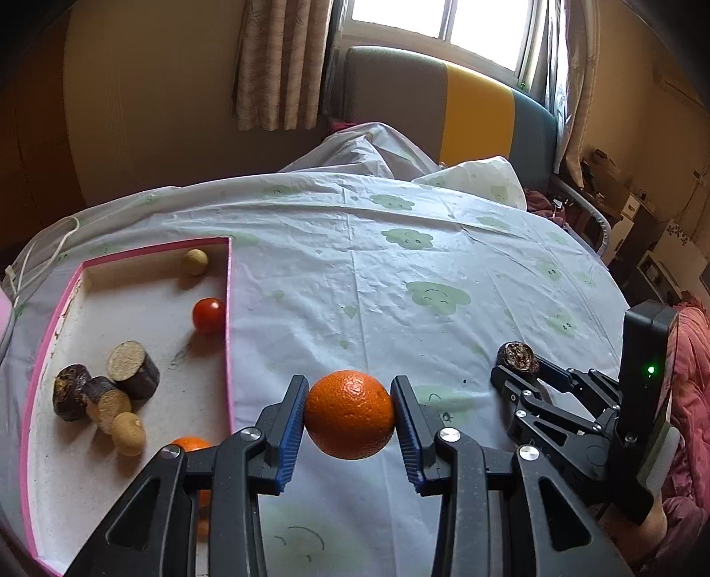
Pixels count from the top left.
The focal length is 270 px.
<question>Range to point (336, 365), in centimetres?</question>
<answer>~19.6 centimetres</answer>
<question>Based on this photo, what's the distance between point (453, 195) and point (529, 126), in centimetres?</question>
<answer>~102.4 centimetres</answer>
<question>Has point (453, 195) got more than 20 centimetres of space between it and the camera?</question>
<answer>Yes</answer>
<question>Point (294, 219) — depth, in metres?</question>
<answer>~0.316 metres</answer>
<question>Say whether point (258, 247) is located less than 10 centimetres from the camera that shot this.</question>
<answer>No</answer>
